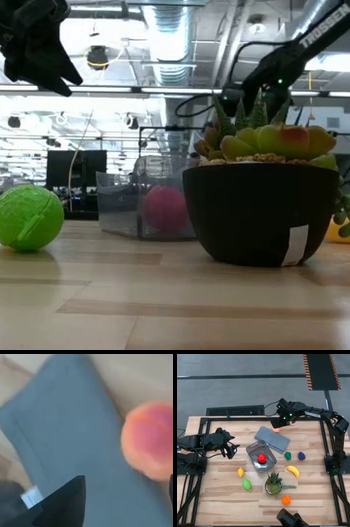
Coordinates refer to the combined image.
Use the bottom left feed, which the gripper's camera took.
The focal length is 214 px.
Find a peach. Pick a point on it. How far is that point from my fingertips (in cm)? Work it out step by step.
Where the fingertips would meet: pixel (128, 481), depth ≈ 10.9 cm
Peach: pixel (160, 439), depth ≈ 13.0 cm
Forward = object depth − fingertip depth = 13.0 − 10.9 = 2.1 cm
Right of the fingertips ≈ 2.2 cm
Down from the fingertips ≈ -2.2 cm
Distance = √(forward² + right² + down²) = √(2.1² + 2.2² + (-2.2)²) = 3.8 cm
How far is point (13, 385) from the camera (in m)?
0.22
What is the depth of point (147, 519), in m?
0.17
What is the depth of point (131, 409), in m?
0.18
